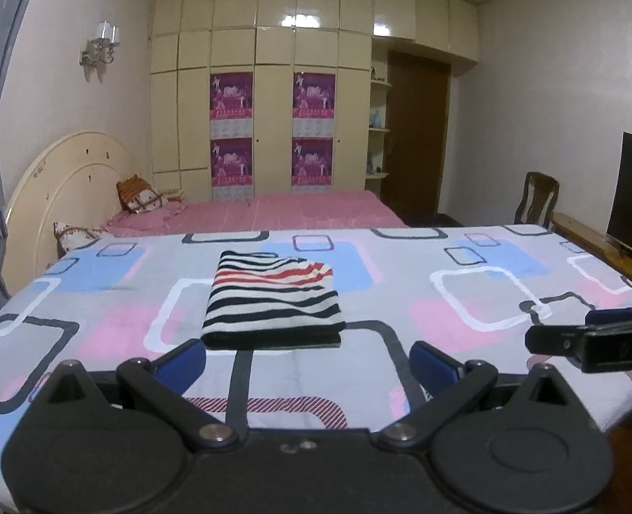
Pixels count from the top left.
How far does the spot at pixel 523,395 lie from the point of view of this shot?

Approx. 0.2 feet

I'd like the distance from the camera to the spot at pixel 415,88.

Approx. 10.3 feet

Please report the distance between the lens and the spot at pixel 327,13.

Approx. 7.4 feet

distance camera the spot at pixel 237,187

Approx. 9.3 feet

